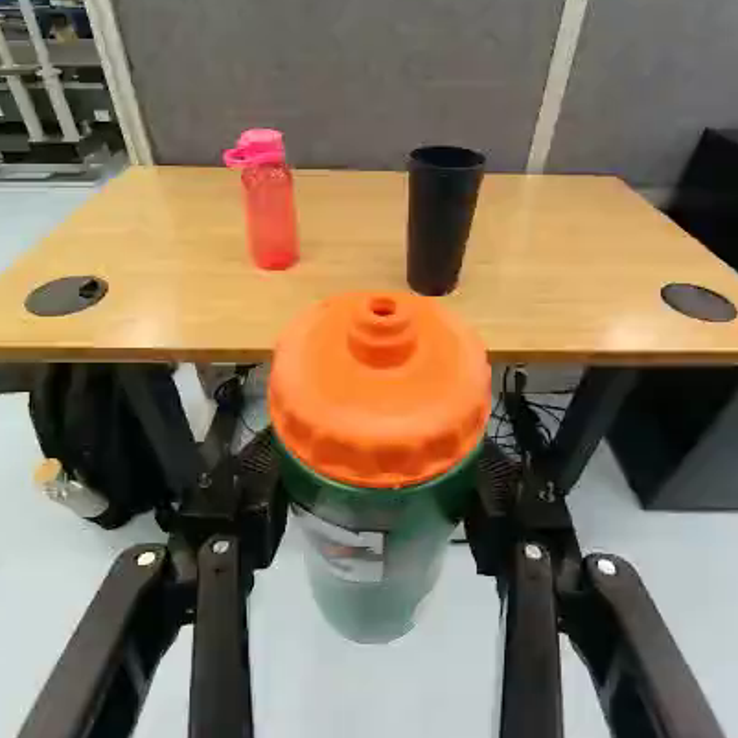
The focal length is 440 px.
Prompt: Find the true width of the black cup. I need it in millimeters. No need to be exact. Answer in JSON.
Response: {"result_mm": 74}

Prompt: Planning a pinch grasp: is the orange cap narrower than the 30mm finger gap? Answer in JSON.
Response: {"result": false}

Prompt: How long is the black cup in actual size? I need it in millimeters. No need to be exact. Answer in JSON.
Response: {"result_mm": 179}

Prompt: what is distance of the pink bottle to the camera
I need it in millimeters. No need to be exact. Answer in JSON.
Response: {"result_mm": 530}

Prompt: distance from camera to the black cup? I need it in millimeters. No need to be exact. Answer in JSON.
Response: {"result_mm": 474}

